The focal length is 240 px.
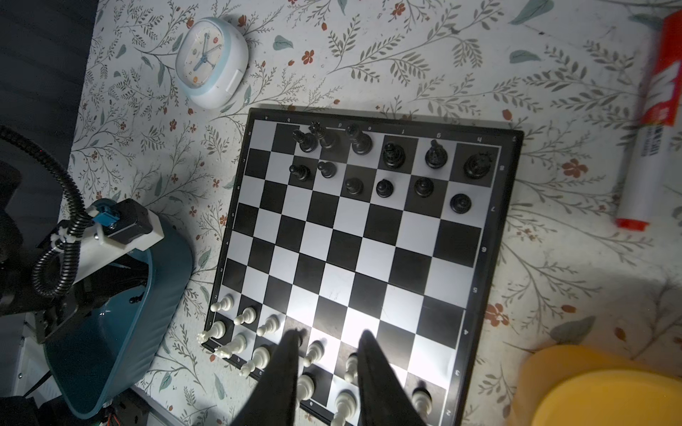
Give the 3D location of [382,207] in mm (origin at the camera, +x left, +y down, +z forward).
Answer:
(-50, 0, 227)

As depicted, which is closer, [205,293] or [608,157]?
[608,157]

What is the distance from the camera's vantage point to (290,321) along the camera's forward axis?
254mm

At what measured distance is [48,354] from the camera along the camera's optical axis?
1.099 ft

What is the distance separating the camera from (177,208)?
1.160 ft

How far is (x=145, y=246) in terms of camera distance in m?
0.253

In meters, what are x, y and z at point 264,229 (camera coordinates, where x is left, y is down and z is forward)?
(0.075, 0.024, 0.275)

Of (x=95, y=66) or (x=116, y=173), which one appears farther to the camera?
(x=95, y=66)

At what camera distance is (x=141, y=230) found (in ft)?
0.782

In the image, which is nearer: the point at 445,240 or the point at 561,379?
the point at 561,379

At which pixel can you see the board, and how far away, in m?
(459, 264), 0.200 m

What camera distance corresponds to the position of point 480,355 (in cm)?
20.3

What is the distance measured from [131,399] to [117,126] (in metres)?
0.415

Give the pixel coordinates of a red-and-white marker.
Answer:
[649,128]

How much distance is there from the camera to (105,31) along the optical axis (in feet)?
1.505

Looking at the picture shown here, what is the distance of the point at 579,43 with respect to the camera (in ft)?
0.635

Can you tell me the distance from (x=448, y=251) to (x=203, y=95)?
32.6 centimetres

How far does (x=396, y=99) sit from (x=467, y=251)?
0.503ft

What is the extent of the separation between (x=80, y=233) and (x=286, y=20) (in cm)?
30.9
